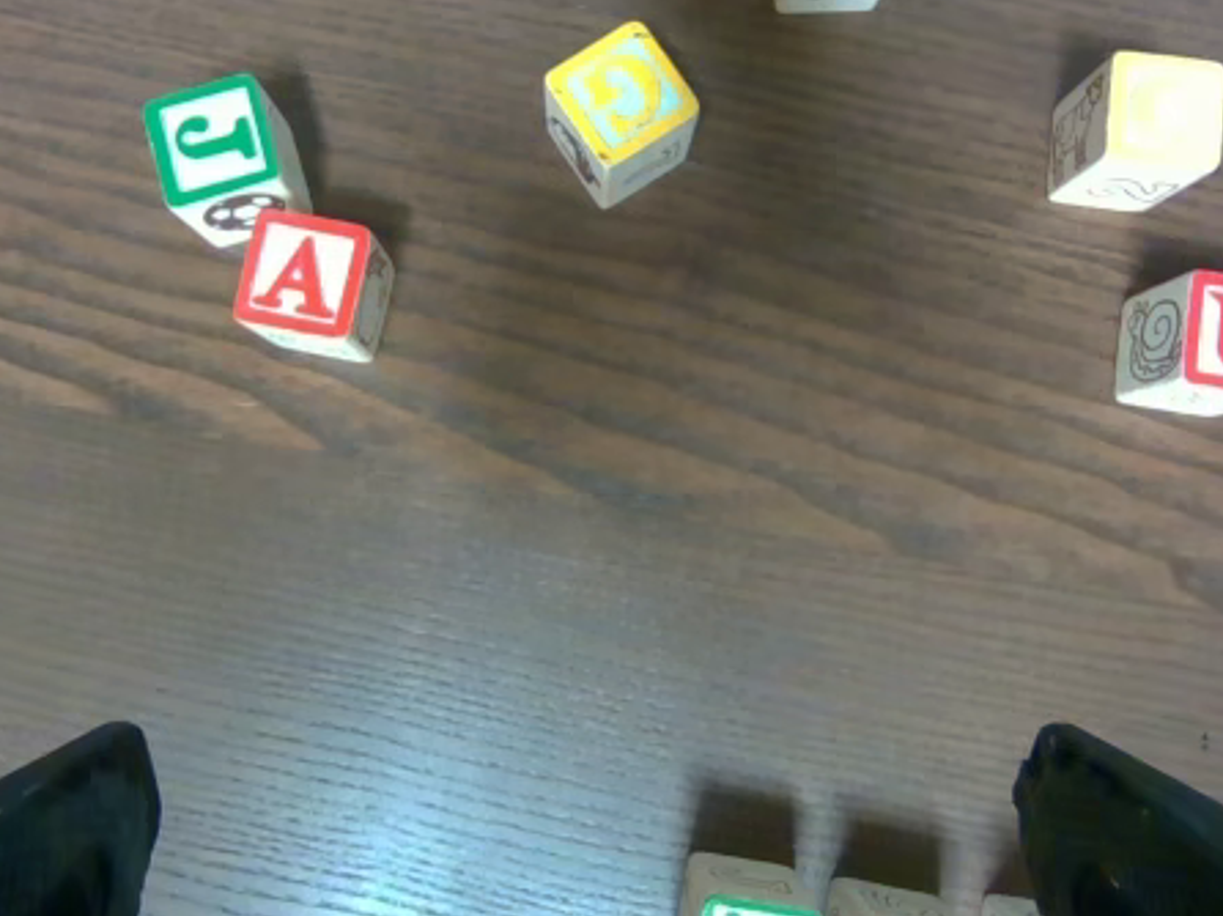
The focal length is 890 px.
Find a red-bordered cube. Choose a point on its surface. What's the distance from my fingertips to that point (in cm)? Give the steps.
Where the fingertips would meet: pixel (570, 777), depth ≈ 9.5 cm
Red-bordered cube: pixel (313, 286), depth ≈ 22.2 cm
Ahead = object depth - fingertip depth = 22.2 - 9.5 = 12.7 cm
Right of the fingertips ≈ -6.5 cm
Down from the fingertips ≈ -7.8 cm
Total distance = √(ahead² + right² + down²) = √(12.7² + (-6.5)² + (-7.8)²) = 16.3 cm
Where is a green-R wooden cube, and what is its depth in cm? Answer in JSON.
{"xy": [223, 143], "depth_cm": 22.6}
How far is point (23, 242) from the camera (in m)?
0.255
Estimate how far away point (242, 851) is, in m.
0.240
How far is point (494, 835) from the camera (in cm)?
24.1
